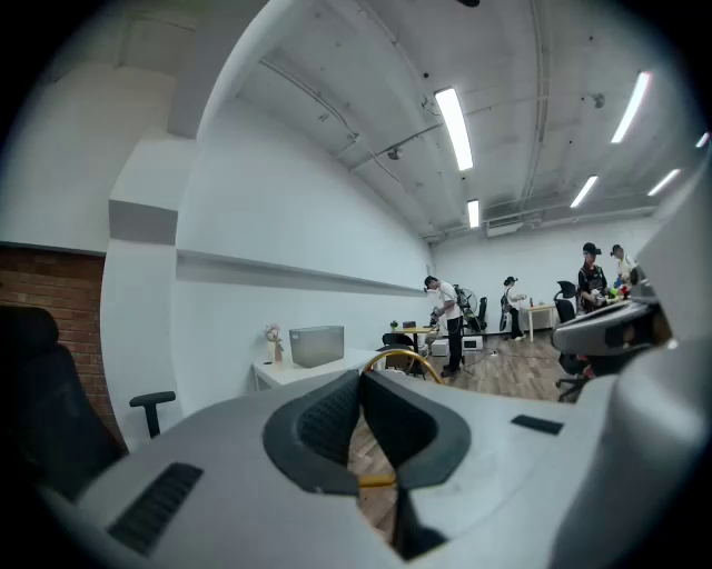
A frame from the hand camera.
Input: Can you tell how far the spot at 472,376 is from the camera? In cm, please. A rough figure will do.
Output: 200 centimetres.
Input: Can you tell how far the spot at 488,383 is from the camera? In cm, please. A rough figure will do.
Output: 168 centimetres.
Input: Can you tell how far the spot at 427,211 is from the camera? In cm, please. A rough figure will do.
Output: 382 centimetres.
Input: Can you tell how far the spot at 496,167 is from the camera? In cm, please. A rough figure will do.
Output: 223 centimetres.
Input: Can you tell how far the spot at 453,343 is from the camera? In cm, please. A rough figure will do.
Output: 229 centimetres.
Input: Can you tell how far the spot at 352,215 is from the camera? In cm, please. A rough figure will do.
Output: 206 centimetres.
